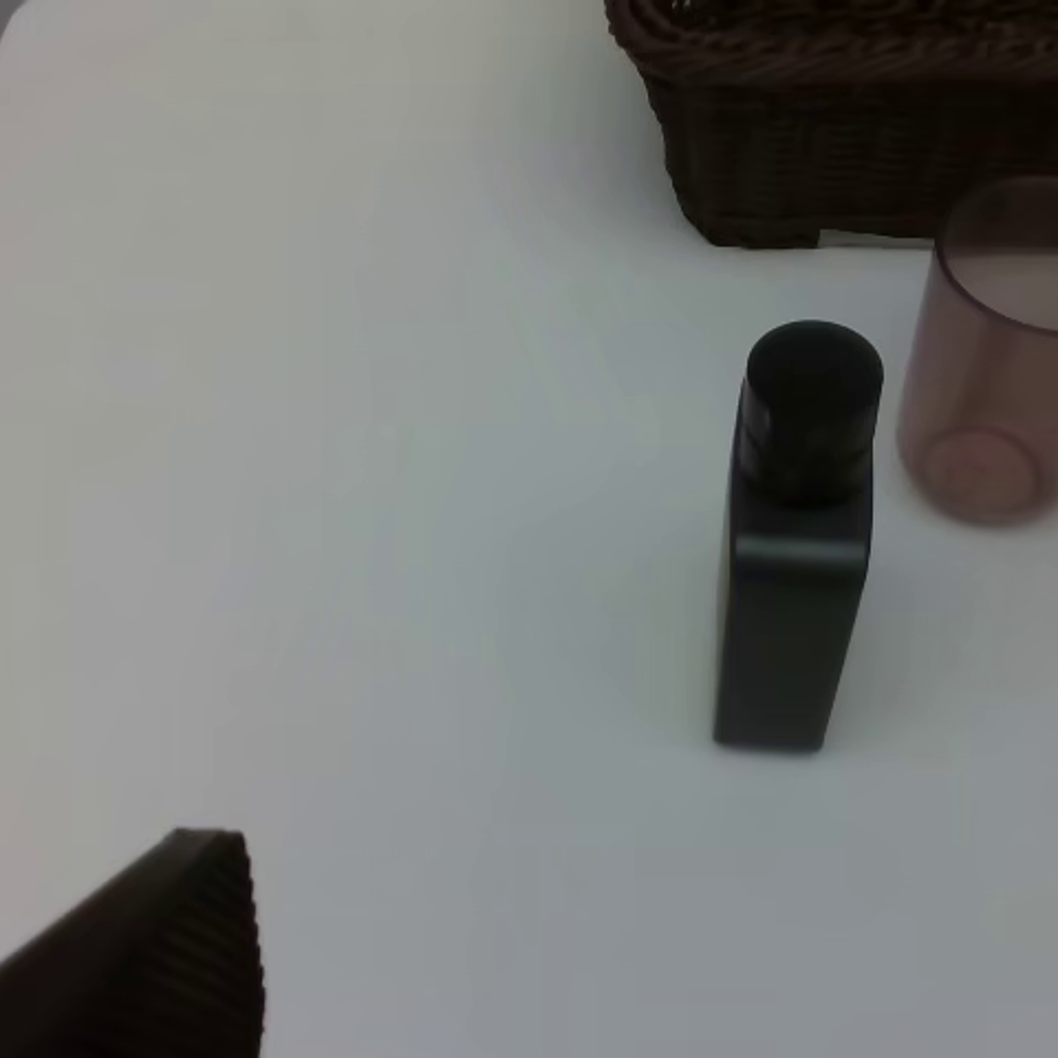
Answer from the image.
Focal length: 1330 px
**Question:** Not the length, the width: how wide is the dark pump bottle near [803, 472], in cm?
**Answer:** Something like 3.4 cm.

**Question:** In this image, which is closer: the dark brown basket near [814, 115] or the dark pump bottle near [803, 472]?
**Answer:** Should be the dark pump bottle.

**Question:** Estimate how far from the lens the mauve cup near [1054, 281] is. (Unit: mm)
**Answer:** Looks like 400 mm.

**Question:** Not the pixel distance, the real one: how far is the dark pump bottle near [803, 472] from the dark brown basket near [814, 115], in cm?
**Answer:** They're about 18.8 cm apart.

